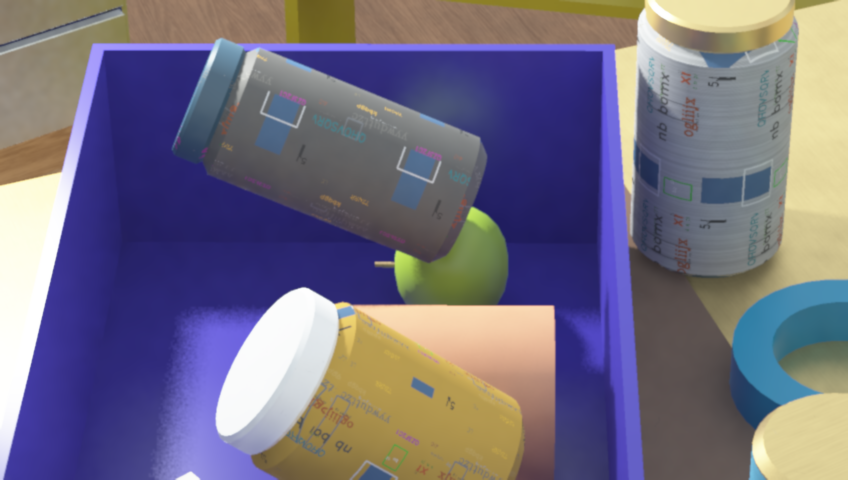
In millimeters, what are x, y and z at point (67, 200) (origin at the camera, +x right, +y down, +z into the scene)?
(-163, -18, 1216)

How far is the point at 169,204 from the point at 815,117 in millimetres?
371

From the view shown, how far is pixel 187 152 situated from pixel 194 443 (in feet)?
0.452

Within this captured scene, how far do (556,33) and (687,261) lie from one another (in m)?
1.994

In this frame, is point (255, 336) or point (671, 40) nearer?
point (255, 336)

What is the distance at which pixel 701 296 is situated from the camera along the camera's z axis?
4.435 feet

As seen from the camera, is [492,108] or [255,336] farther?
[492,108]

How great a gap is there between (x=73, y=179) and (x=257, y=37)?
6.930 feet

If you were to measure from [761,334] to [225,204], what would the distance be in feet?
0.945

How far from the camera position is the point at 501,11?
3.375m

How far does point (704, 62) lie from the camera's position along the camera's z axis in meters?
1.286

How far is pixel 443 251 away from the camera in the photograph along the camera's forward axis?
1252 millimetres

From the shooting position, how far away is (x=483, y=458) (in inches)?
42.09

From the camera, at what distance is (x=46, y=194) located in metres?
1.435

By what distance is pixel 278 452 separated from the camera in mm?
1056

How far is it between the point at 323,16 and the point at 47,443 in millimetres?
1276

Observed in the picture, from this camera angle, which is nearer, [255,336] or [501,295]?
[255,336]

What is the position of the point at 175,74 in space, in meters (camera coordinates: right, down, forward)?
(-0.124, -0.083, 1.331)

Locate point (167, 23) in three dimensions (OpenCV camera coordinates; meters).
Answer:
(-0.324, -0.273, 3.361)

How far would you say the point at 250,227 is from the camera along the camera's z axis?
1.385m

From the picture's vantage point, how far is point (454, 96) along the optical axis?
133.5 cm
